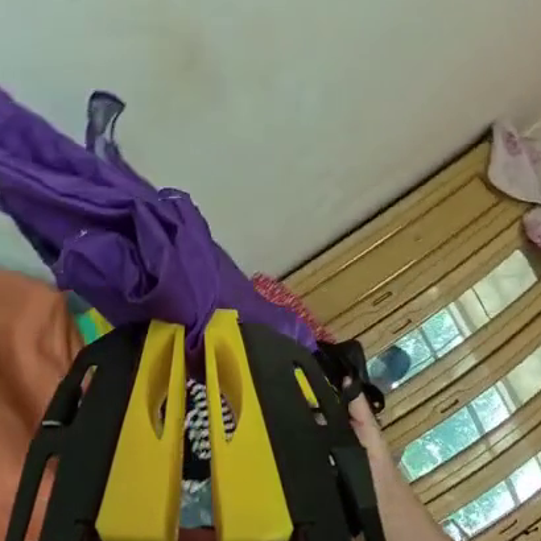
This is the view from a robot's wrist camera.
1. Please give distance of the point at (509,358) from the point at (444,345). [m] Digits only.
0.33
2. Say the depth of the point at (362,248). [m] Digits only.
1.72
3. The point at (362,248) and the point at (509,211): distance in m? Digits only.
0.78
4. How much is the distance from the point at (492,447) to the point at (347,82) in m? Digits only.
1.56
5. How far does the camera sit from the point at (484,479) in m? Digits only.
1.38
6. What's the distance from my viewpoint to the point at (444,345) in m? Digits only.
1.56
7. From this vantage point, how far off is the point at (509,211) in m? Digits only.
1.64
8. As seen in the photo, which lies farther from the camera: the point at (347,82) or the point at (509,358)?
point at (509,358)
